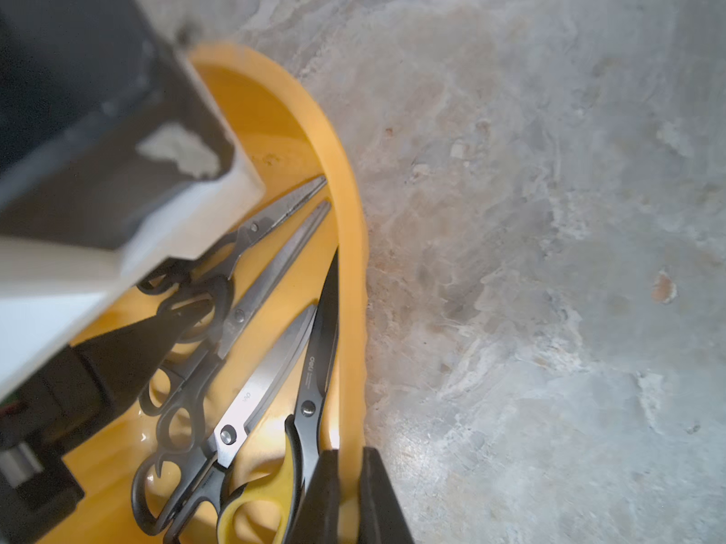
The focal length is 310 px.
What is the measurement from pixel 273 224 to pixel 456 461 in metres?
0.140

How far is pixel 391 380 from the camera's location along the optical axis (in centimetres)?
15.1

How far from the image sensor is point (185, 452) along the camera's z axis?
0.157 metres

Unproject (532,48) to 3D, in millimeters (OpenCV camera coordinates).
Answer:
(67, -82, 128)

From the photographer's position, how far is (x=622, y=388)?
131 millimetres

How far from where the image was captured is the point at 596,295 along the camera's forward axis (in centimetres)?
13.0

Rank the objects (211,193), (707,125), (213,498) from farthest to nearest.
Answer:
(213,498) → (707,125) → (211,193)

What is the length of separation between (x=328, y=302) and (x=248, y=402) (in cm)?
6.6

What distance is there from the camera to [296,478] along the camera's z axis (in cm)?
13.7

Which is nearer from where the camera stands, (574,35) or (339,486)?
(339,486)

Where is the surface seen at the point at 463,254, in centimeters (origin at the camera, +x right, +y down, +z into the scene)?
(4.5, -0.7, 13.9)

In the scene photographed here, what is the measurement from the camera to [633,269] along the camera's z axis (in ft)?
0.416

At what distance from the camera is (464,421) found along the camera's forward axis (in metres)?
0.146

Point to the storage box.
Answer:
[352,225]

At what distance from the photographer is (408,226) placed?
143 millimetres

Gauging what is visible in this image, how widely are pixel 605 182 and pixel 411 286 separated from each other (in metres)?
0.085

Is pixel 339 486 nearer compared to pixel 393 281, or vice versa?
pixel 339 486
